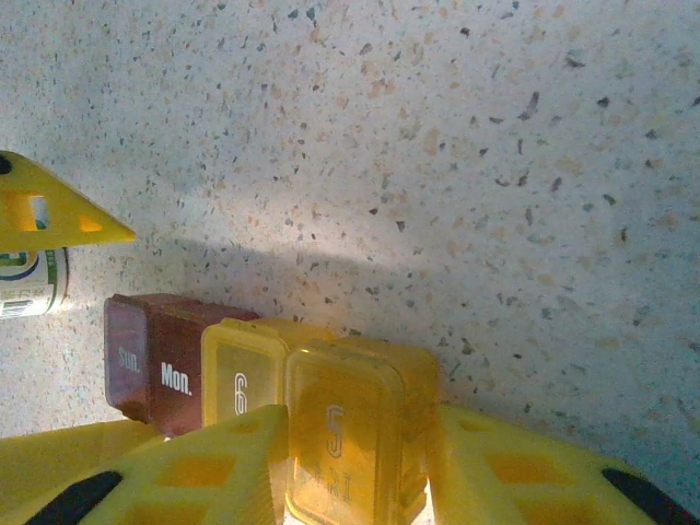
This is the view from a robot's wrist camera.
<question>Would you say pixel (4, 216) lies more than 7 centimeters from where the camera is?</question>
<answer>Yes</answer>
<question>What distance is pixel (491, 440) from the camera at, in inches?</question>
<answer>2.9 inches</answer>
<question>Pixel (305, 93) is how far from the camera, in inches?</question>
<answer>4.7 inches</answer>
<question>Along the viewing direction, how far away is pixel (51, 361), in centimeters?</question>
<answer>24.0 centimeters</answer>
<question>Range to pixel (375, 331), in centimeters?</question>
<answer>10.9 centimeters</answer>
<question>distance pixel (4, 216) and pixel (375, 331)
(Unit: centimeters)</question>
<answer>9.8 centimeters</answer>
